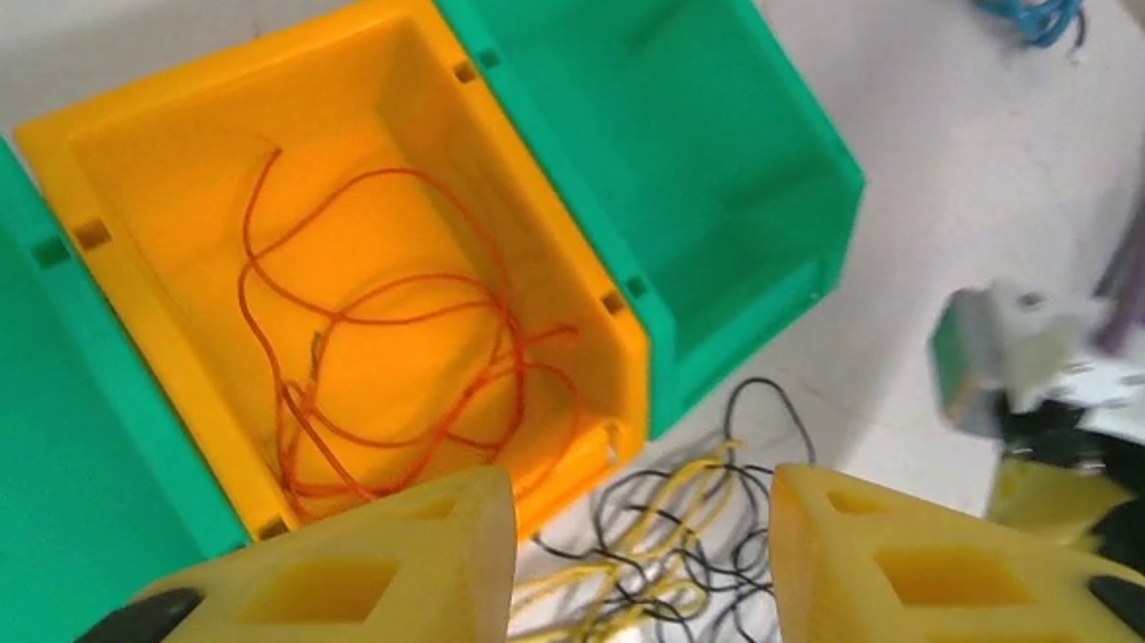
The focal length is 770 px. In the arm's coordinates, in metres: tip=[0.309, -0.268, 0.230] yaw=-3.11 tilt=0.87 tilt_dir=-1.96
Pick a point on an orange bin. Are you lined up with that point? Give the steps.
Orange bin: pixel (236, 63)
Where the gripper would land if lowered straight down: (388, 486)
Error right in the image ≈ -0.063 m
Error up in the image ≈ 0.115 m
Image right, in the arm's axes = (cos(yaw), sin(yaw)) = (cos(-3.11), sin(-3.11)) = (-1.000, -0.032)
Image up, in the arm's axes = (-sin(yaw), cos(yaw)) = (0.032, -1.000)
Move = error right · image right + error up · image up = -0.063 · (-1.000, -0.032) + 0.115 · (0.032, -1.000) = (0.067, -0.113) m
New position = tip + move = (0.309, -0.268) + (0.067, -0.113) = (0.376, -0.381) m
Distance to move = √(0.067² + (-0.113)²) = 0.131 m
Lined up (within 0.02 m)? 0.131 ≥ 0.02, so no
